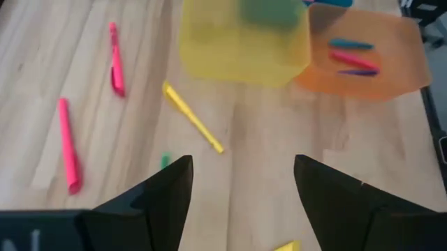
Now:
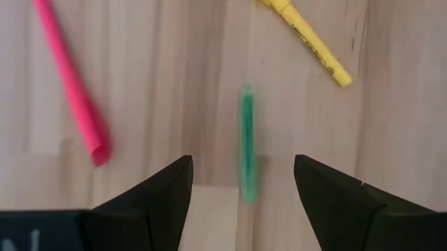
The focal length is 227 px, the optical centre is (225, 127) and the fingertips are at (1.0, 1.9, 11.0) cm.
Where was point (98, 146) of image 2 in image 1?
[74, 181]
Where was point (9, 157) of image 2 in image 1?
[15, 186]
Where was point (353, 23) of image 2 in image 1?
[226, 121]
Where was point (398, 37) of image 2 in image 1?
[250, 129]
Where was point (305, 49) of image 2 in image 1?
[199, 133]
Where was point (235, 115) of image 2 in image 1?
[158, 167]
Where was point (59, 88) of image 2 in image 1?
[59, 148]
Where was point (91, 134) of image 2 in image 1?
[72, 174]
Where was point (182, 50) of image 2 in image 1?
[133, 133]
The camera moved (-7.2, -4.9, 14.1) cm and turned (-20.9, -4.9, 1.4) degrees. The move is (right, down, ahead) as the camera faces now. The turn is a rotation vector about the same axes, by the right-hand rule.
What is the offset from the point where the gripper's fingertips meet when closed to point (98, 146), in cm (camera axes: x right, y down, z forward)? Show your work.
Match in image 1: (74, 181)
Lens distortion: small
Corrected for the turn = (74, 181) rotated by (20.9, 4.9, -1.4) degrees = (104, 100)
Parallax in y = 100 - 146 = -46 px
Pixels from centre = 100 - 127 = -27 px
Depth = (focal length * move down - pixels from centre * move ahead) / parallax = (227 * (-4.9) - (-27) * 14.1) / (-46) = (-1112.3 - (-380.7)) / (-46) = -731.6 / (-46) = 15.9 cm
Right of the camera = (x - centre x) * depth / focal length = (98 - 225) * 15.9 / 227 = -8.9 cm
Down from the camera = (y - centre y) * depth / focal length = (146 - 127) * 15.9 / 227 = 1.3 cm
From the fingertips = (right, down, depth) - fingertips = (-8.9, 1.3, 15.9) - (1.0, 1.9, 11.0) = (-9.9, -0.6, 4.9) cm
Would closing now pinch that exact spot? no
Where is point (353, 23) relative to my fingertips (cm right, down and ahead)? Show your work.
Match in image 1: (226, 121)
Lens distortion: small
Corrected for the turn = (226, 121) rotated by (20.9, 4.9, -1.4) degrees = (245, 33)
Parallax in x = 245 - 353 = -108 px
Pixels from centre = 245 - 225 = 20 px
Depth = (focal length * move right - pixels from centre * move ahead) / parallax = (227 * (-7.2) - 20 * 14.1) / (-108) = (-1634.4 - 282) / (-108) = -1916.4 / (-108) = 17.7 cm
Right of the camera ~ 10.1 cm
Down from the camera ~ -8.3 cm
From the fingertips = (right, down, depth) - fingertips = (10.1, -8.3, 17.7) - (1.0, 1.9, 11.0) = (9.1, -10.2, 6.7) cm
Would closing now pinch that exact spot? no
